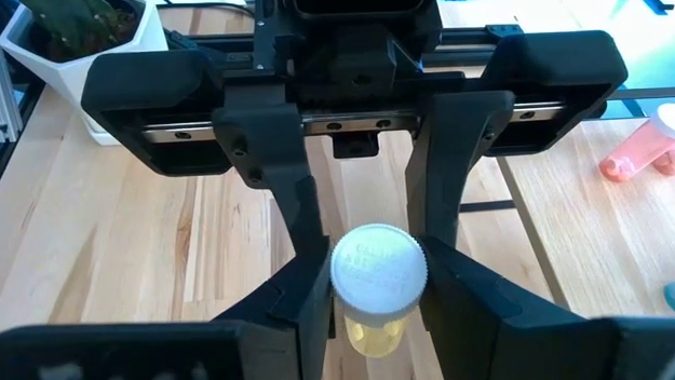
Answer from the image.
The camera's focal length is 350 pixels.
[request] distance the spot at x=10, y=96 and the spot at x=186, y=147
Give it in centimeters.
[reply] About 45.0 cm.
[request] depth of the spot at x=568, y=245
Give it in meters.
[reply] About 0.239 m.
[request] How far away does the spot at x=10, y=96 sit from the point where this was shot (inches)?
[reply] About 17.4 in.
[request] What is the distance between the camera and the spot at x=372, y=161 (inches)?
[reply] About 17.7 in.
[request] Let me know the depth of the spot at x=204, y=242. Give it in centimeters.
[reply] About 38.4 cm.
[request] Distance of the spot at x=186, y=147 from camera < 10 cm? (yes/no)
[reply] No.
